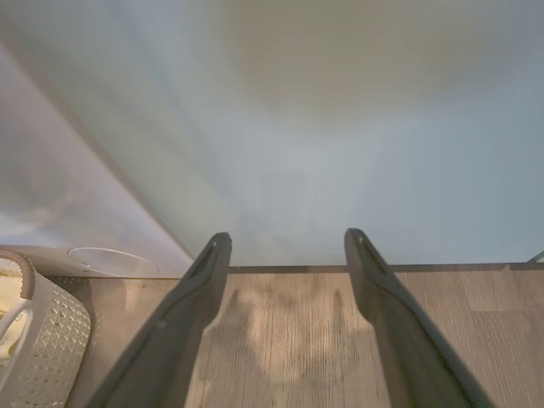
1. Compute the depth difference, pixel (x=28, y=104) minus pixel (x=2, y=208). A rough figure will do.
My estimate is -106 mm.
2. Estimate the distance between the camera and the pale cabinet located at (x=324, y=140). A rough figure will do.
About 176 mm from the camera.
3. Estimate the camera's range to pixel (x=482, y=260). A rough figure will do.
Maybe 330 mm.
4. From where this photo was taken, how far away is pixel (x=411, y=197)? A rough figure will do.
Its depth is about 223 mm.
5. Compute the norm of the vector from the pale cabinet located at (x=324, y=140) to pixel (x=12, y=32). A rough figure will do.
That's roughly 168 mm.
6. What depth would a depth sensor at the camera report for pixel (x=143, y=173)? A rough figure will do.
About 215 mm.
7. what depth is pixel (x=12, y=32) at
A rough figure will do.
Maybe 129 mm.
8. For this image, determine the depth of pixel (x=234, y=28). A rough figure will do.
Maybe 122 mm.
